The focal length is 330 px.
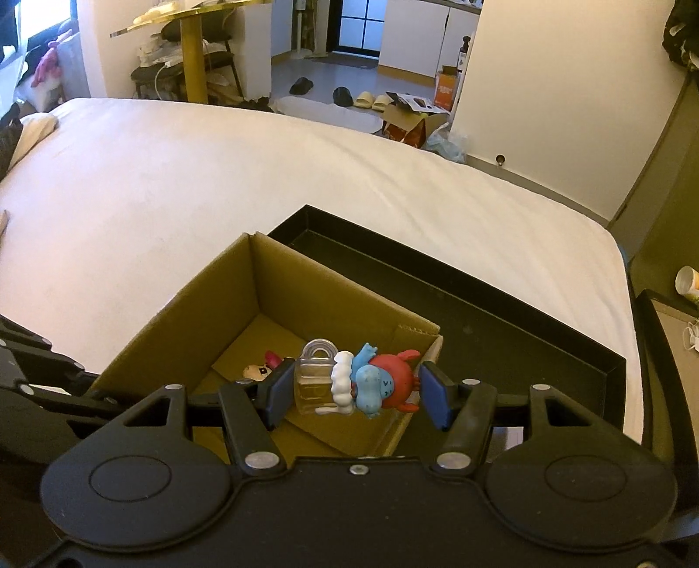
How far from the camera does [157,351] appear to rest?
0.172 meters

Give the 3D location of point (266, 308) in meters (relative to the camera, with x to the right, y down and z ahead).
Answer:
(-0.077, 0.017, 0.263)

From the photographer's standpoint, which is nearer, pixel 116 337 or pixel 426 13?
pixel 116 337

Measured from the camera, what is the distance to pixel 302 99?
1597mm

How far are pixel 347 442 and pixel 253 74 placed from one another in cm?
178.6

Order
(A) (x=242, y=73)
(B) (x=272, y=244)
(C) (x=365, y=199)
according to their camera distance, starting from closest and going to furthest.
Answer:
(B) (x=272, y=244) → (C) (x=365, y=199) → (A) (x=242, y=73)

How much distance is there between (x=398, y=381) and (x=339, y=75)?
243.9 centimetres

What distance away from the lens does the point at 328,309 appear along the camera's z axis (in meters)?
0.224

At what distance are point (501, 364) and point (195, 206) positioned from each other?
394mm

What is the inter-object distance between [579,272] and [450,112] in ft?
3.963

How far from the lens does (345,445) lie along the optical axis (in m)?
0.211

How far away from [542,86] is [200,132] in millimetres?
1209

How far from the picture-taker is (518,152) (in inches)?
47.32

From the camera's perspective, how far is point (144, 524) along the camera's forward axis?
33 millimetres

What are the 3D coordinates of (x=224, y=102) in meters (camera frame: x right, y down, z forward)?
(-0.683, -0.932, 1.352)

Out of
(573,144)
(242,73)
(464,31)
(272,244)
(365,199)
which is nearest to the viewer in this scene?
(272,244)

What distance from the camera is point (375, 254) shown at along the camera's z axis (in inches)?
13.39

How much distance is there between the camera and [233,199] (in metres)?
0.385

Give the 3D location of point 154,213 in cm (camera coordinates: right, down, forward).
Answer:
(-26.8, -9.6, 35.7)

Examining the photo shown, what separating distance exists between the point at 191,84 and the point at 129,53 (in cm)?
72.8

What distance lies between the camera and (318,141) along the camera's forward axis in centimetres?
49.4

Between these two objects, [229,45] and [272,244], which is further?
[229,45]

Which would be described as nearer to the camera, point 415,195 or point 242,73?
point 415,195
